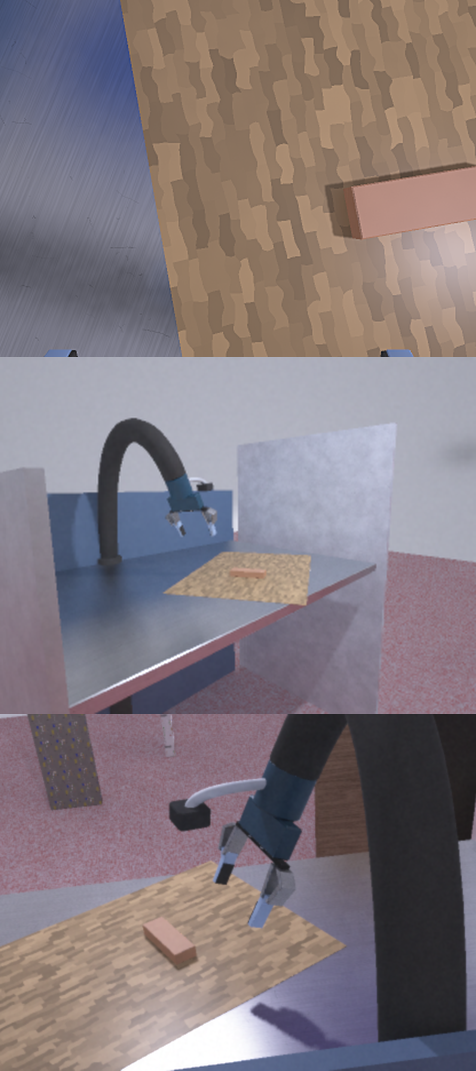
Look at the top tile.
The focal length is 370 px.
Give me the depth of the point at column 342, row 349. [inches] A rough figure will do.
approximately 10 inches
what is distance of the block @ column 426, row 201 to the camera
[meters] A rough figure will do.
approximately 0.25 meters
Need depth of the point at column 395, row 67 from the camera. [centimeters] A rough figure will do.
approximately 28 centimeters
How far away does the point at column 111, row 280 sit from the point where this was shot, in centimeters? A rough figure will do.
approximately 26 centimeters
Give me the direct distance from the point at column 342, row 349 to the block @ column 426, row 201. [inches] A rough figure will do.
approximately 5 inches
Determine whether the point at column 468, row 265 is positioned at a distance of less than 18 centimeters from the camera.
nope
